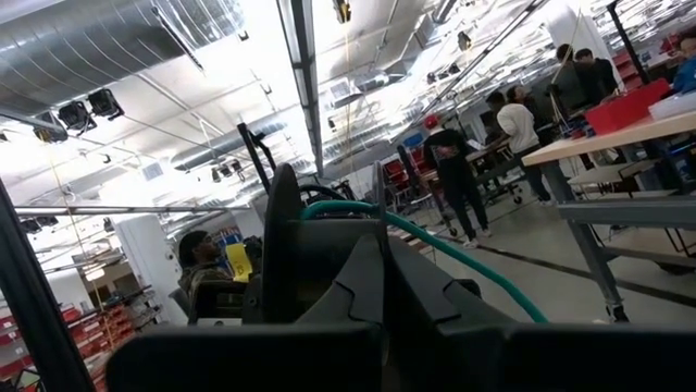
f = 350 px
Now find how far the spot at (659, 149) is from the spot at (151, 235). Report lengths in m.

Around 5.2m, point to point.

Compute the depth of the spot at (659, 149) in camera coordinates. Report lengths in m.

1.6m.

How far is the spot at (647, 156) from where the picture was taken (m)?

1.6m.

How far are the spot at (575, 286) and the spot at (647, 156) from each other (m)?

My estimate is 1.1m.

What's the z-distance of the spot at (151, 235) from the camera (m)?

Somewhere near 4.7m.

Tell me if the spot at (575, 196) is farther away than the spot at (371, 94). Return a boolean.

false

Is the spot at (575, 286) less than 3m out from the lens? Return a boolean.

true

